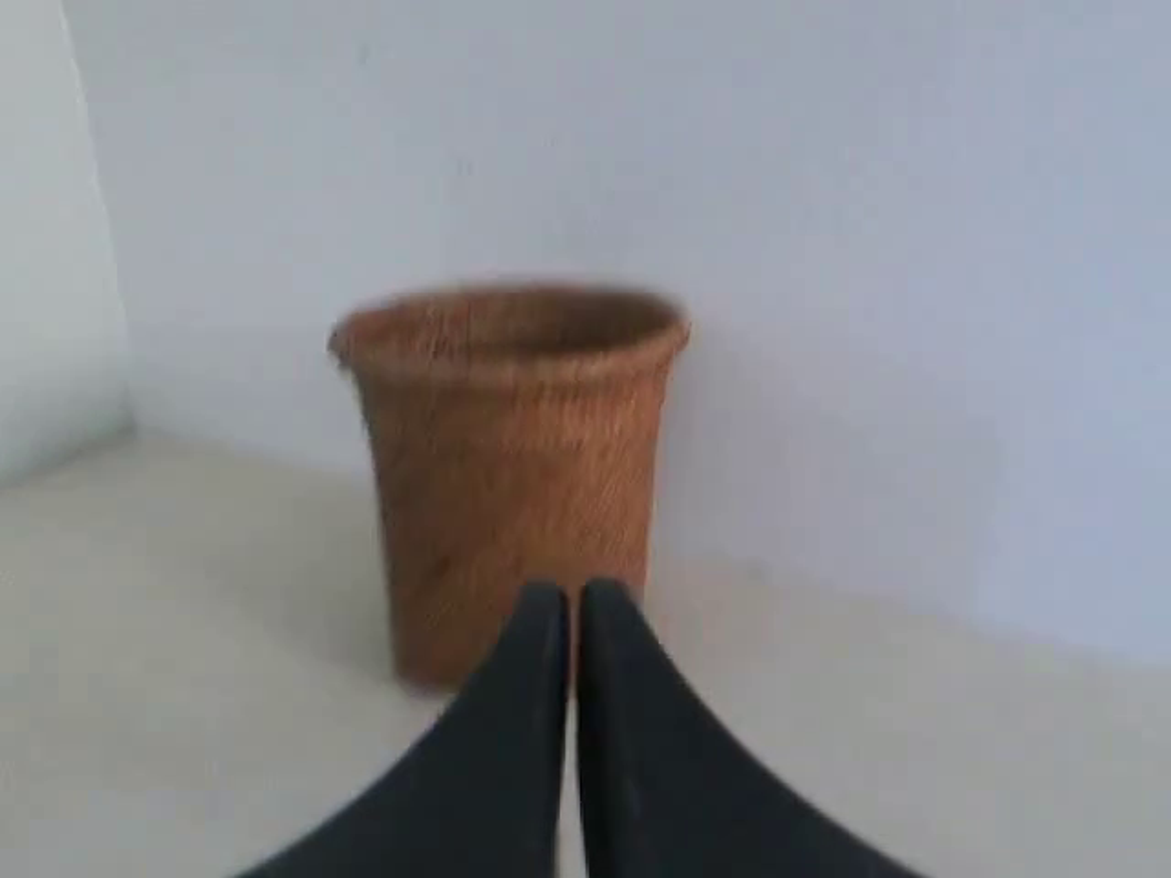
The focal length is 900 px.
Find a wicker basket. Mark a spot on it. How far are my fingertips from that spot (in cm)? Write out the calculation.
Where the fingertips would meet: pixel (579, 640), depth ≈ 12.0 cm
Wicker basket: pixel (509, 394), depth ≈ 53.8 cm
Forward = object depth - fingertip depth = 53.8 - 12.0 = 41.8 cm
Right of the fingertips ≈ -4.4 cm
Down from the fingertips ≈ -3.6 cm
Distance = √(forward² + right² + down²) = √(41.8² + (-4.4)² + (-3.6)²) = 42.2 cm
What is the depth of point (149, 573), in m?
0.796
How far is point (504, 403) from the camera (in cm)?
54.2
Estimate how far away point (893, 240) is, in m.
0.639
